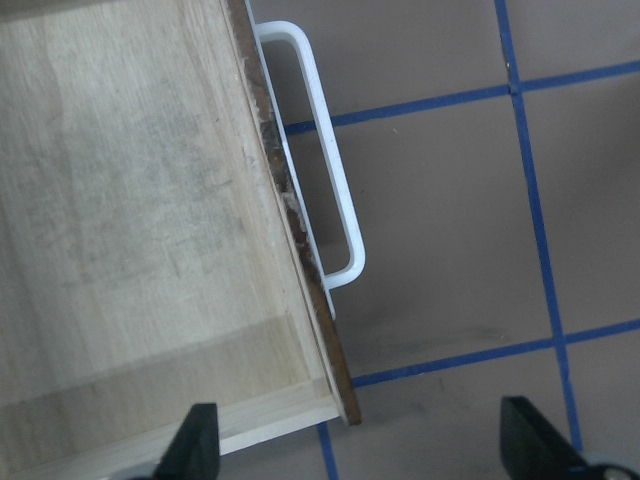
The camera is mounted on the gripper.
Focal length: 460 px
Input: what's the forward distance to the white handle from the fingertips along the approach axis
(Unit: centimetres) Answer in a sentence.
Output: Ignoring sideways offset, the white handle is ahead of the fingertips along the gripper's pointing direction by 13.6 cm.
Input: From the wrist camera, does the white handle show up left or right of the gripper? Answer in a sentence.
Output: With the gripper as reference, the white handle sits to the left.
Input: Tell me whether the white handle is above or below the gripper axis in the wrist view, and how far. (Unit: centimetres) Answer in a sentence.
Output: The up/down move of the end effector in its own frame that lines it up with the white handle is 17.4 cm up.
